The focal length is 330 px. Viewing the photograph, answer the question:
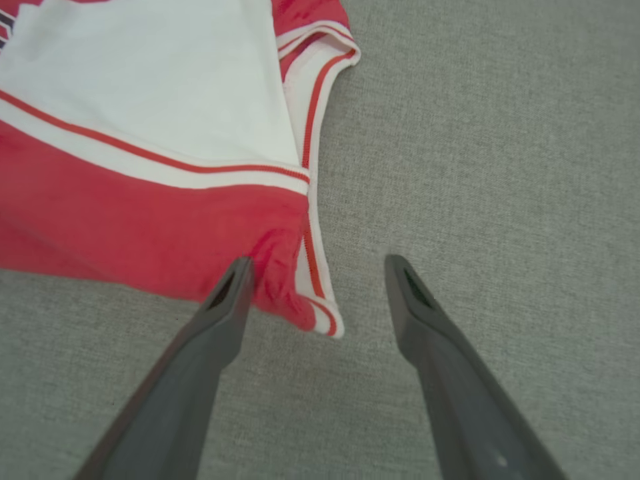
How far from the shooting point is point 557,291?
15.3 cm

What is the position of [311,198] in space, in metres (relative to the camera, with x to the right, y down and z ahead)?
(-0.004, -0.018, 0.142)

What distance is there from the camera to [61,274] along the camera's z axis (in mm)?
127

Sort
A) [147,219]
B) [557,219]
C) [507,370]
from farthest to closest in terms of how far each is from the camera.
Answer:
[557,219]
[507,370]
[147,219]

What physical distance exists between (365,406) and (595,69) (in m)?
0.230

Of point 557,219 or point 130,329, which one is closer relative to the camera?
point 130,329

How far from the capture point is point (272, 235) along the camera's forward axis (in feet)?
0.388

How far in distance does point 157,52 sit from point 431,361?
171mm

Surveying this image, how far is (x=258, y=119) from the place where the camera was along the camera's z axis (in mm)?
140

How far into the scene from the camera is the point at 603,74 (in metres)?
0.193

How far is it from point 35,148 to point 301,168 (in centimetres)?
11.1

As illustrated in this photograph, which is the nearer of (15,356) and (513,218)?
(15,356)

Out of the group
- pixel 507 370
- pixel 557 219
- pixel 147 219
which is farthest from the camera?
pixel 557 219

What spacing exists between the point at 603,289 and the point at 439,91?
0.412ft

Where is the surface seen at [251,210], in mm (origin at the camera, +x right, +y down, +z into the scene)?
(-26, -11, 121)

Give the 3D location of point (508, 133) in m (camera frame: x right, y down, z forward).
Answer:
(0.097, -0.056, 0.172)

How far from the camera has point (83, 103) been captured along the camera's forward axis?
136 millimetres

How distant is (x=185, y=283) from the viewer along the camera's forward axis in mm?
116

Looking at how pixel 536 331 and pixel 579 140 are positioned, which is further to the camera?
pixel 579 140

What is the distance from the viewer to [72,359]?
125mm

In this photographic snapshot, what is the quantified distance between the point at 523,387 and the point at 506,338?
0.069 ft

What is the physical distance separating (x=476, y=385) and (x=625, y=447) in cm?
14.2

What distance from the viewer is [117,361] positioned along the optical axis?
12.7 cm
